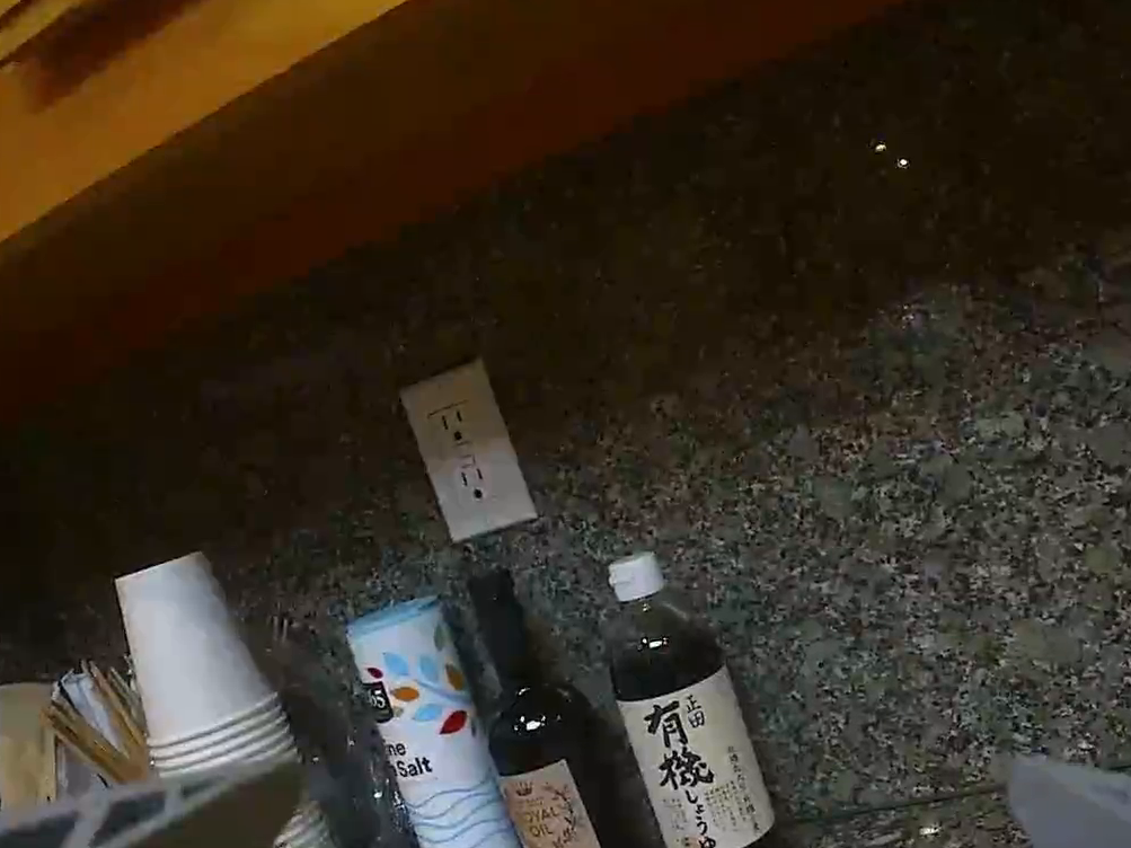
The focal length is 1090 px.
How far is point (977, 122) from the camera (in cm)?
59.0
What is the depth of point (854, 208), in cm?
62.2
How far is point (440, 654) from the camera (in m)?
0.71
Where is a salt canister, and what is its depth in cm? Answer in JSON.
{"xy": [406, 651], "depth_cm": 70.2}
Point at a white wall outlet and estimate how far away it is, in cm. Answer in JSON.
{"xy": [456, 417], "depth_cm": 73.5}
